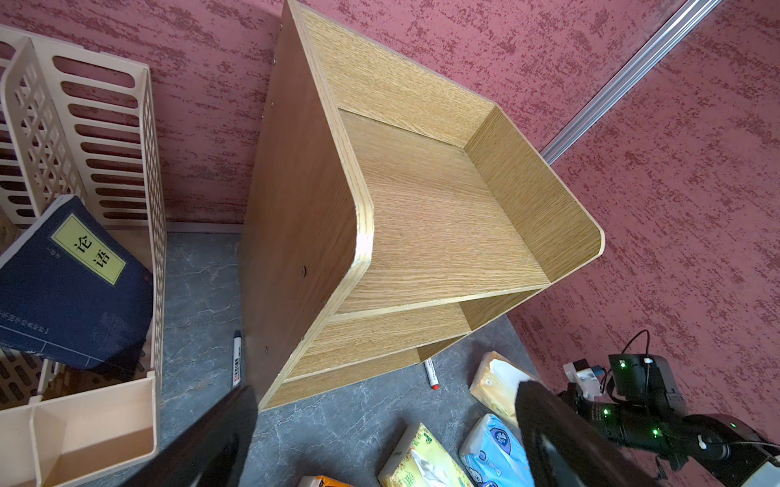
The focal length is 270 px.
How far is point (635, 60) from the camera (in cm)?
59.2
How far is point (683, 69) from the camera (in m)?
0.56
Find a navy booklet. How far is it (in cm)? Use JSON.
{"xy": [77, 289], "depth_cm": 29.1}
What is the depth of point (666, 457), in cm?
38.8
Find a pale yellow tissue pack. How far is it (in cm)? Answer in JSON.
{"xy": [497, 381], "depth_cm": 58.0}
